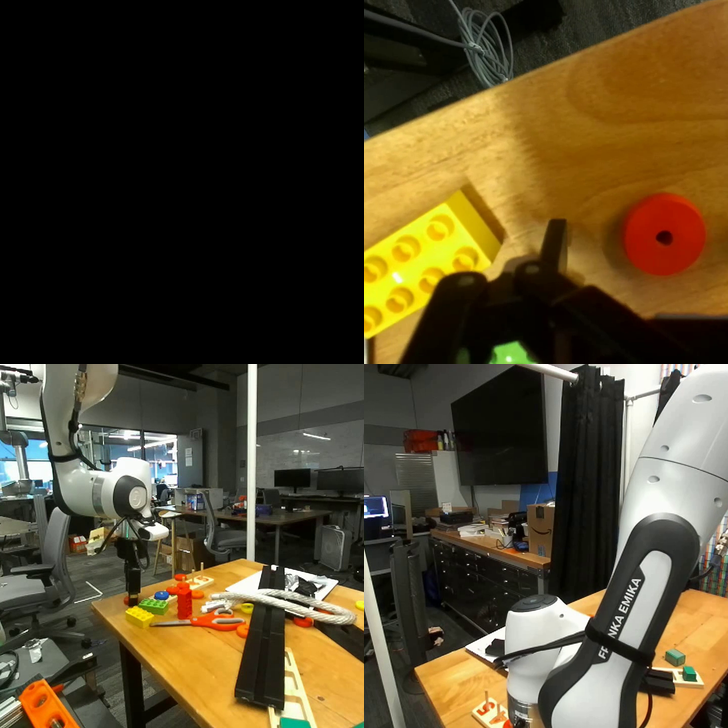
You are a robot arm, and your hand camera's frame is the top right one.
camera depth of the table @ (x=596, y=96) = 0.150m
width across the orange disc @ (x=665, y=217) = 0.035m
